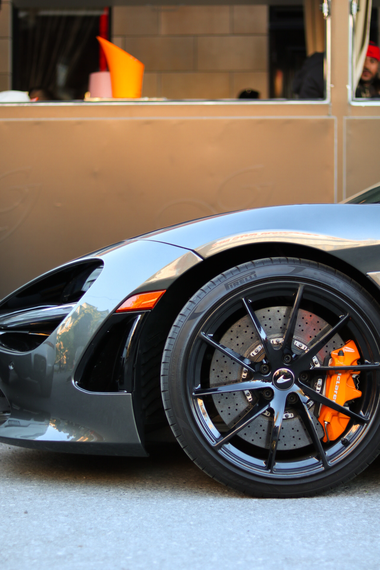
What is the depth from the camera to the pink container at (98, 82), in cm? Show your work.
Edges: (100, 71), (100, 97)
Physical span parallel to the image plane ≈ 23.1 cm
Apparent span = 97 - 71 = 26 px
Focal length ≈ 520 px
Distance = focal length * physical span / apparent span = 520 * 23.1 / 26 = 462.0 cm
